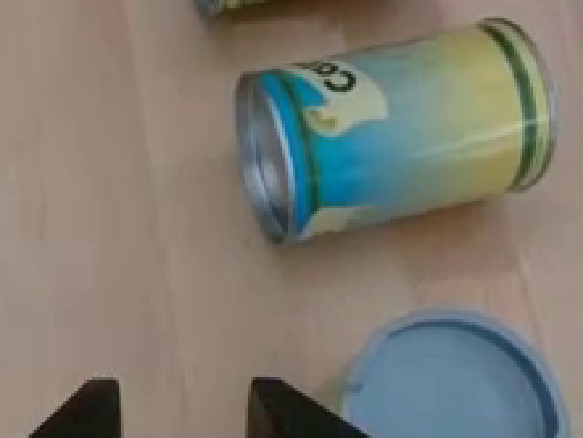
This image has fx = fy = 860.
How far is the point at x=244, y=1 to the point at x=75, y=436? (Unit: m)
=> Approx. 0.309 m.
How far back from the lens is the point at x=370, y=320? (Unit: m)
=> Approx. 0.353 m.
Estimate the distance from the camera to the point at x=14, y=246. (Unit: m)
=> Approx. 0.340 m.
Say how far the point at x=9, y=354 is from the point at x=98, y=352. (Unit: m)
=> Approx. 0.036 m.
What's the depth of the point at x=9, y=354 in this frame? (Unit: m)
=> Approx. 0.322 m.
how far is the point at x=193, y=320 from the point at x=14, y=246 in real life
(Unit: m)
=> Approx. 0.080 m.
